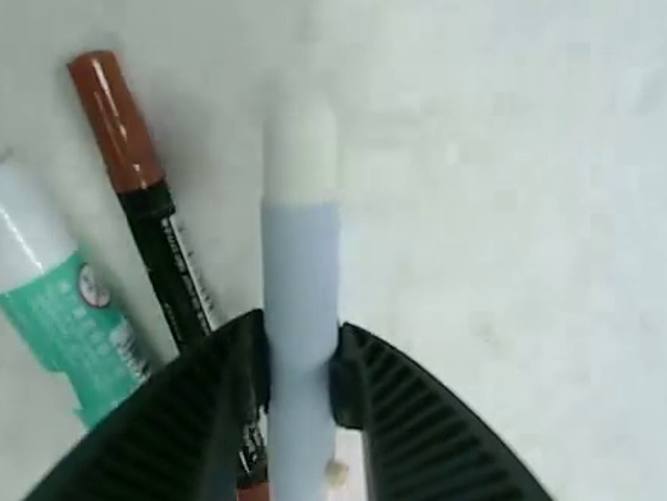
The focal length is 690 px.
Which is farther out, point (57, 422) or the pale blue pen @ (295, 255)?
point (57, 422)
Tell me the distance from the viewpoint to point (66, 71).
around 0.137m
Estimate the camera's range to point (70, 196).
around 0.142m
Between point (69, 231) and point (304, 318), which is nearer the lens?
point (304, 318)
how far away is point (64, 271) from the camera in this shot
around 0.143m
